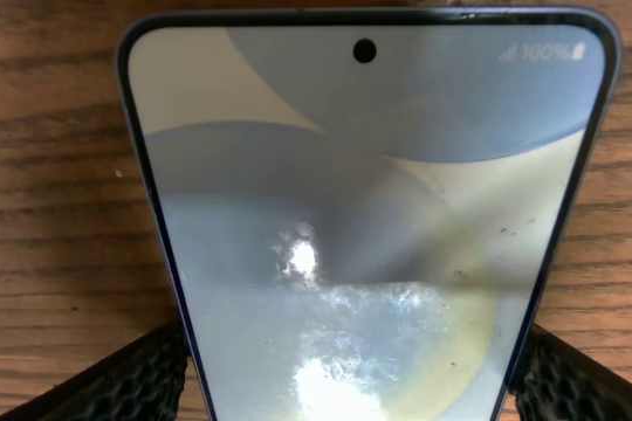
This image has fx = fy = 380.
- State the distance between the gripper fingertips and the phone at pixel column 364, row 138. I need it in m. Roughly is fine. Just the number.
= 0.06
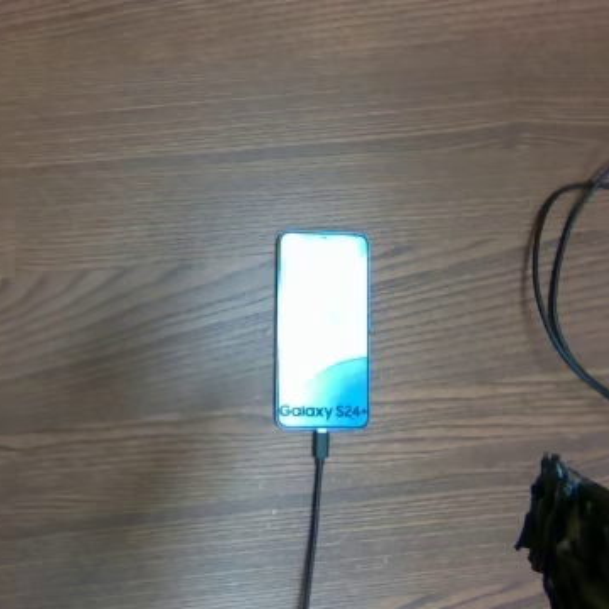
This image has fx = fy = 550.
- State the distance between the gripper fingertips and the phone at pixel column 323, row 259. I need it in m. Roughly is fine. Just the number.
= 0.37
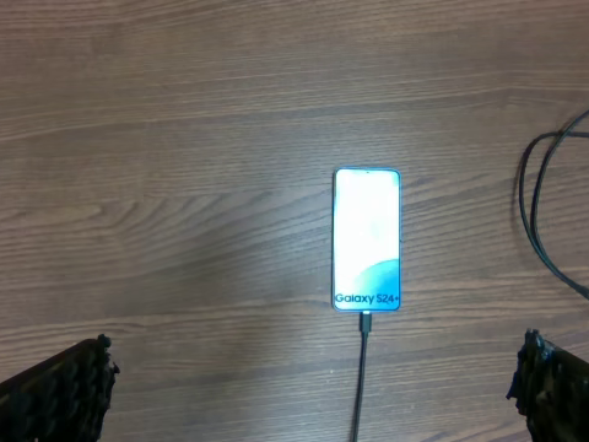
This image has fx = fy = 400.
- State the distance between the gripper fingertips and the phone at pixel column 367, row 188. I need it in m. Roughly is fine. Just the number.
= 0.37
